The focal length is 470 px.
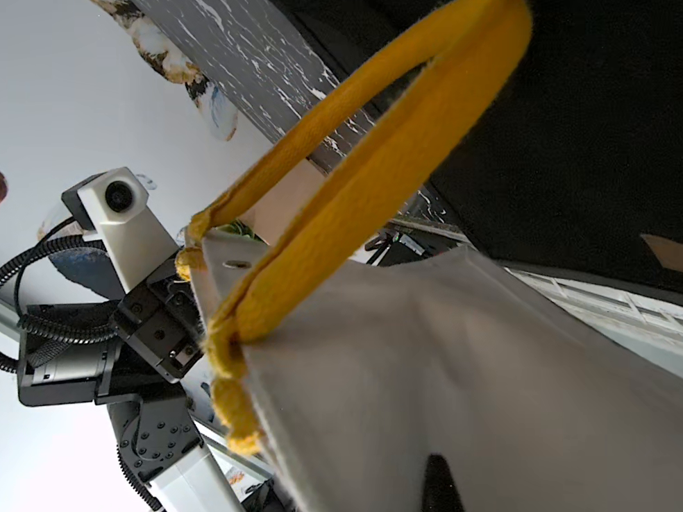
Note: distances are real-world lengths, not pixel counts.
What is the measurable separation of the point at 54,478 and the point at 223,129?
555 millimetres

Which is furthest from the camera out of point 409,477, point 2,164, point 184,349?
point 2,164

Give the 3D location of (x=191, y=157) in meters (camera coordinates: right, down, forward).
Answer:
(-0.235, -0.153, 0.788)

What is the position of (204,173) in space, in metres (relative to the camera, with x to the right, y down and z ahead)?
(-0.218, -0.130, 0.801)

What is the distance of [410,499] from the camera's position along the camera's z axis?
0.08 m

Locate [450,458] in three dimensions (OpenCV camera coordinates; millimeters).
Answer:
(30, 50, 125)

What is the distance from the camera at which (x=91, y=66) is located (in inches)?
28.15

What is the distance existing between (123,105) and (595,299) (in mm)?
695

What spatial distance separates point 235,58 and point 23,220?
40.3cm

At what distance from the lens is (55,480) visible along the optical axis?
805mm

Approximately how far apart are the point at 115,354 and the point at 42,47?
1.649 feet

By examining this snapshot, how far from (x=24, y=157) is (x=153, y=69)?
206 millimetres

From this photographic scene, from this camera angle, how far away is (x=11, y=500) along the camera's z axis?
30.94 inches

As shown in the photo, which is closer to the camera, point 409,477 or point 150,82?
point 409,477

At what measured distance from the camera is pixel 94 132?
0.73m

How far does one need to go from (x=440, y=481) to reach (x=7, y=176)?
784 mm

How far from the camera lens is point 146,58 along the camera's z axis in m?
0.74

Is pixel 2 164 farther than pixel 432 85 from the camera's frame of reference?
Yes

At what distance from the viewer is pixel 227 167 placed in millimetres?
813

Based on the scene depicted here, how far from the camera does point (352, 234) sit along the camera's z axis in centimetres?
9.8

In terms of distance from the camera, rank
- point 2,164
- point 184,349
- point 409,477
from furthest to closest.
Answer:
point 2,164 → point 184,349 → point 409,477

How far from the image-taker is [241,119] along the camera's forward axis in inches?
31.58
